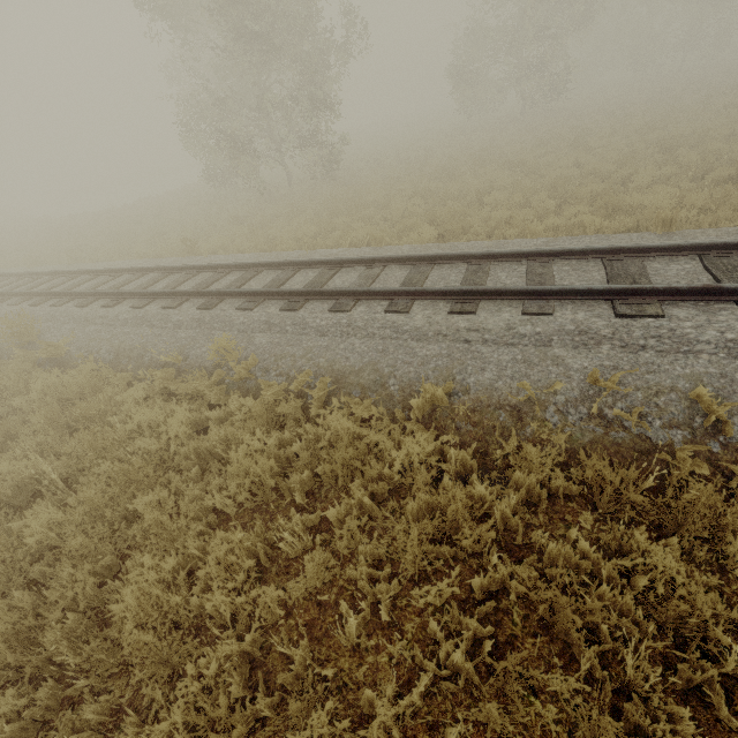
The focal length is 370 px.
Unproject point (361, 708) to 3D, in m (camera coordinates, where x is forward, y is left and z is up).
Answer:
(2.78, 0.06, -2.56)

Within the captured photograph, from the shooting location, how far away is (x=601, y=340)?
479 cm

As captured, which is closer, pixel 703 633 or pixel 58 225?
pixel 703 633

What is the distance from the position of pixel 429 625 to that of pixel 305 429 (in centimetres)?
273

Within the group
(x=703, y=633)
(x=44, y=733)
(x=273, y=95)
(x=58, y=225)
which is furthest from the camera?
(x=58, y=225)

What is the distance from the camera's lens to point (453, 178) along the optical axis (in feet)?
50.7

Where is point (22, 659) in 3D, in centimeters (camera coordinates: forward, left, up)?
(312, 293, -246)

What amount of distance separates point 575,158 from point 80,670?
60.3 feet

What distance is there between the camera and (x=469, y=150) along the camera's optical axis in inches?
794

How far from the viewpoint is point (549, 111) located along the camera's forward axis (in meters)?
26.7

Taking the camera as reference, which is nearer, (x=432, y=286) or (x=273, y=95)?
(x=432, y=286)

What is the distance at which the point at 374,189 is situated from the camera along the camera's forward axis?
51.2 feet

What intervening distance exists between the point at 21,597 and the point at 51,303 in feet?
31.9

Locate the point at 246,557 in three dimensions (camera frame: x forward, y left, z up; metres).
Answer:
(3.70, 1.23, -1.89)

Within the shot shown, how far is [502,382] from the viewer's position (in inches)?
183

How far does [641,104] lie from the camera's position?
69.7 ft

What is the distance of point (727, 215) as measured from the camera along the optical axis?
759 cm

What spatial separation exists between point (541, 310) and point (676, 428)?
2216mm

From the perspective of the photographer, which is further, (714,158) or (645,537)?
(714,158)

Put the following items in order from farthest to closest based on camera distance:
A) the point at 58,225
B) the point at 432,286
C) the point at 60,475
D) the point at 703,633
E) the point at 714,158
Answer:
the point at 58,225
the point at 714,158
the point at 432,286
the point at 60,475
the point at 703,633

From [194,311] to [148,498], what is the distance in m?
4.97

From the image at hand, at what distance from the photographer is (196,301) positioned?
8359mm
